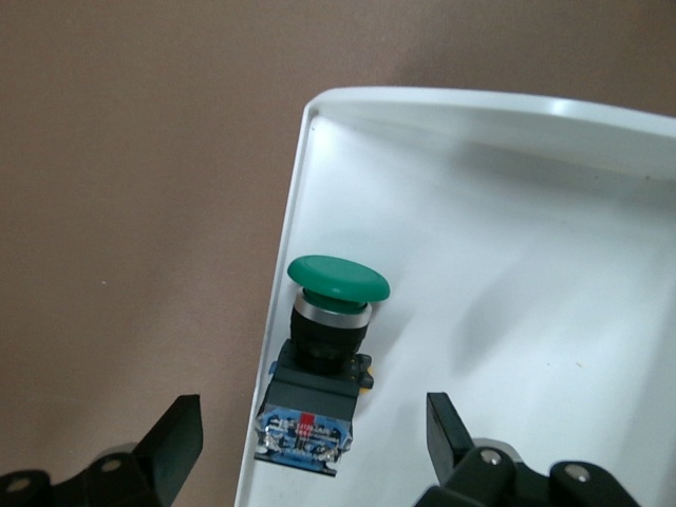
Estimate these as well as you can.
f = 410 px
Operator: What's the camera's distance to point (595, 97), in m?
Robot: 0.232
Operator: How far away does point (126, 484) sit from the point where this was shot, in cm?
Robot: 9.7
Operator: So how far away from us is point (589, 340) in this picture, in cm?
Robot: 18.7
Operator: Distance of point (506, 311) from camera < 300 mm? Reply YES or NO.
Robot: YES
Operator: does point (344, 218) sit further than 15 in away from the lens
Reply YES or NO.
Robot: NO
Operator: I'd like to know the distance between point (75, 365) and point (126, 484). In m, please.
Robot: 0.212
